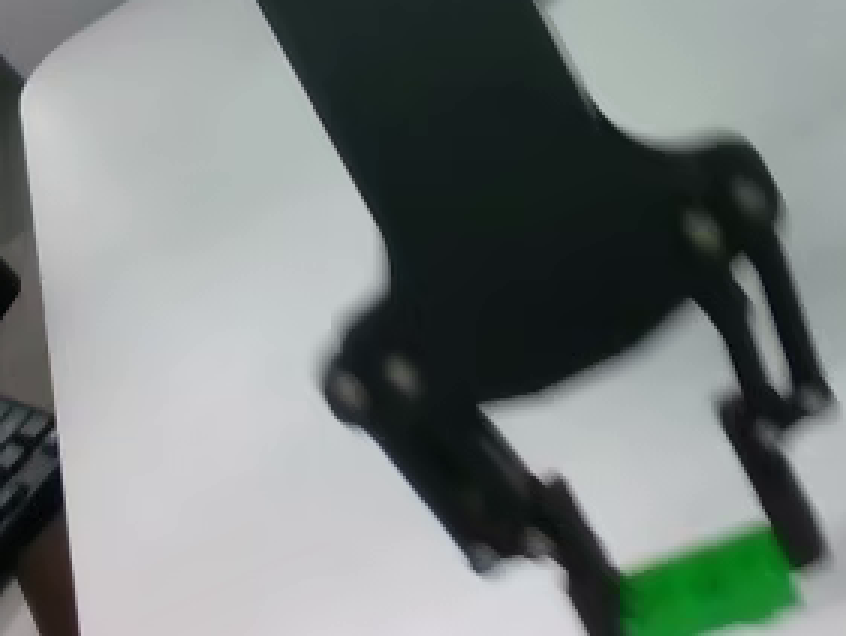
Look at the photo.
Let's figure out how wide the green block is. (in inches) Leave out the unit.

0.7

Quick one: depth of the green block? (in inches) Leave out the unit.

14.8

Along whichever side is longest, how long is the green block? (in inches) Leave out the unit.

1.4

